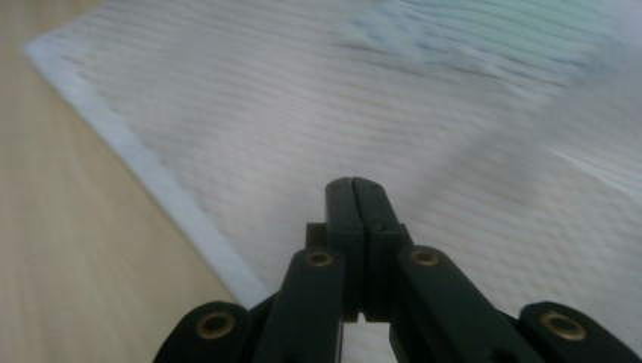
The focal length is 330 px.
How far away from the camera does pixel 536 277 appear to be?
5.74 inches

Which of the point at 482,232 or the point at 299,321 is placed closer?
the point at 299,321

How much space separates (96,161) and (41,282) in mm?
59

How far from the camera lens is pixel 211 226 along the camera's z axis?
0.502 ft

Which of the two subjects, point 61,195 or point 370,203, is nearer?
point 370,203

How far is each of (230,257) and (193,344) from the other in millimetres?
98

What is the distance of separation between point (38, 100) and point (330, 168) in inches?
6.23

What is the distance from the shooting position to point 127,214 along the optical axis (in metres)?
0.154

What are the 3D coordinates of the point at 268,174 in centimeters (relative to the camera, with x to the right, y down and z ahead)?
(-2.5, -0.4, 16.1)

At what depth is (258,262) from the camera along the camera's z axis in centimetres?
14.8

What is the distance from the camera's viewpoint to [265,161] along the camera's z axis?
0.535ft

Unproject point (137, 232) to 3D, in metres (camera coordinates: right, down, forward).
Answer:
(-0.085, 0.023, 0.152)

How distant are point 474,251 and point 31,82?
24.3 centimetres

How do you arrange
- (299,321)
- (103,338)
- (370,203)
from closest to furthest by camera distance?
(299,321), (370,203), (103,338)

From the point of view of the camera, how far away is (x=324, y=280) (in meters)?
0.064

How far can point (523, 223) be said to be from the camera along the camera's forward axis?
15.3cm

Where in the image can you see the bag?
(491, 31)

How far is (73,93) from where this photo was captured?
0.174 meters
